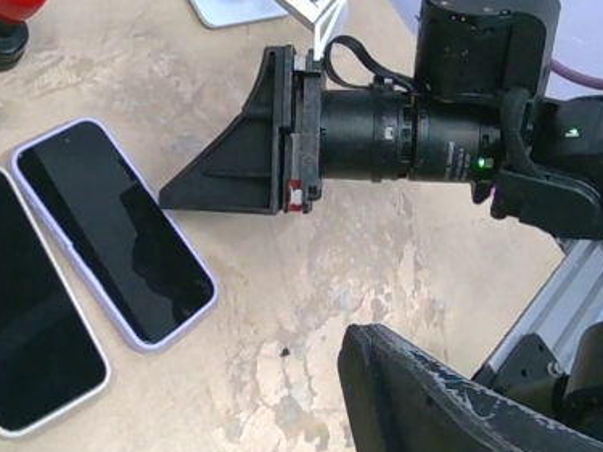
Q1. Hey, which is nearer the camera, the point at (579,20) or the point at (21,229)?
A1. the point at (21,229)

Q2. Please verify whether the lens is less than 40 centimetres from the point at (200,246).
A2. no

Q3. Camera distance of the point at (203,68)? Roughly is fine.
A3. 54 centimetres

Q4. The point at (531,106) nearer to the lens than the point at (534,441)?
A4. no

Q5. How far is the point at (531,106) to the point at (203,68)? Roughly is fine.
A5. 26 centimetres

